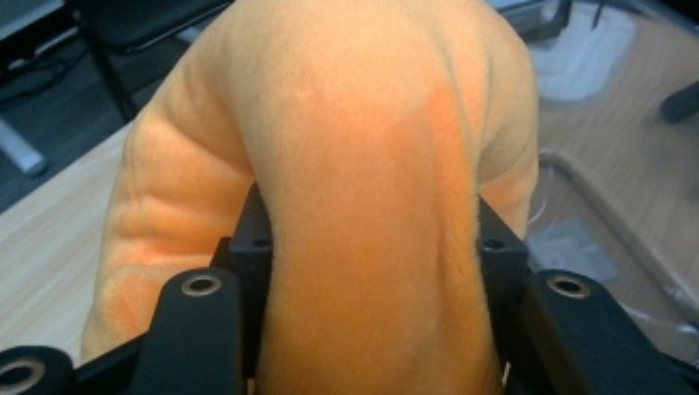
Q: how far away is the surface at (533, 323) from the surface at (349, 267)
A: Roughly 29 millimeters.
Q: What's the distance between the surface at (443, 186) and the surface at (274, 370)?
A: Close to 41 millimeters.
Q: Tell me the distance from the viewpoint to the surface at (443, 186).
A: I'd estimate 79 millimeters.
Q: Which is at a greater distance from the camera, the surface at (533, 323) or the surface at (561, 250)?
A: The surface at (561, 250) is deeper.
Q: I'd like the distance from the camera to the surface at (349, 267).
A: 75 millimeters.
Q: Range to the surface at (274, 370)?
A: Somewhere near 75 millimeters.
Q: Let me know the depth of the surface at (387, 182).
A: The depth is 76 millimeters.
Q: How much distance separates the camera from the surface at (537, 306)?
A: 72 millimeters.
